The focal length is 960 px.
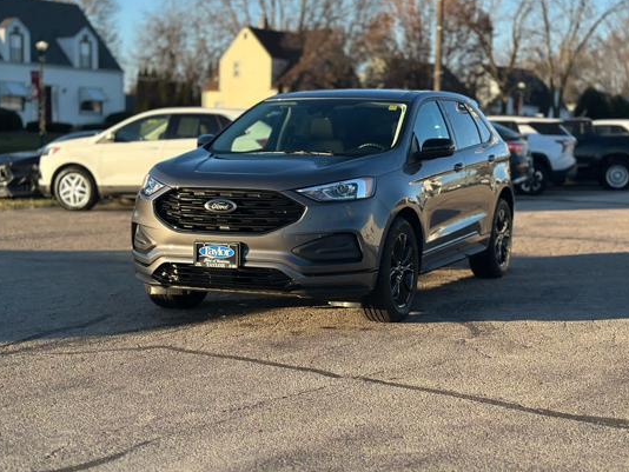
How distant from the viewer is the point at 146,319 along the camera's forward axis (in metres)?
7.56

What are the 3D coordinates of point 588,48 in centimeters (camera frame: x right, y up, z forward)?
(1625, 1111, 5639)

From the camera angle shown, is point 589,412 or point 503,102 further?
point 503,102

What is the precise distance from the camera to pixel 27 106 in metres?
58.1

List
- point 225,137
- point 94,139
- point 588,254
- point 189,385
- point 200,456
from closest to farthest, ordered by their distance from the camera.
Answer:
point 200,456, point 189,385, point 225,137, point 588,254, point 94,139

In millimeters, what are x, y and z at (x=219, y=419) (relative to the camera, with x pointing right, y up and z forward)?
(-495, -959, 5014)

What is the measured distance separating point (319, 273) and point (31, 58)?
55684 millimetres

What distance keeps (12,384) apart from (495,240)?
5.41m

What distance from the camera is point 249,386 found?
221 inches

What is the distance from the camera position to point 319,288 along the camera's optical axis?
22.0ft

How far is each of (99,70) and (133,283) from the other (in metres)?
56.2

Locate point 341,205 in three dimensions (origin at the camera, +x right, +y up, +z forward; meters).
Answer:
(0.19, 0.22, 6.71)

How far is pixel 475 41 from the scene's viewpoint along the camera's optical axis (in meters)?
51.7

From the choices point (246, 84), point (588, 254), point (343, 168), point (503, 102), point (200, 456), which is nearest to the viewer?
point (200, 456)

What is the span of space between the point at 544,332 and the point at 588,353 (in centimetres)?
66

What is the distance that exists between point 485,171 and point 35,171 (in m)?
10.9

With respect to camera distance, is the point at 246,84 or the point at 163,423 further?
the point at 246,84

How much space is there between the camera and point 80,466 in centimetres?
435

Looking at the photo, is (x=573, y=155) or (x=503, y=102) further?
(x=503, y=102)

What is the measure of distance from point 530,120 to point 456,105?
1393 centimetres

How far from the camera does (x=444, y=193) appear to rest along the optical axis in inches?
321

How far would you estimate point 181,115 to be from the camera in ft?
53.5

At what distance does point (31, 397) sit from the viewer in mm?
5445
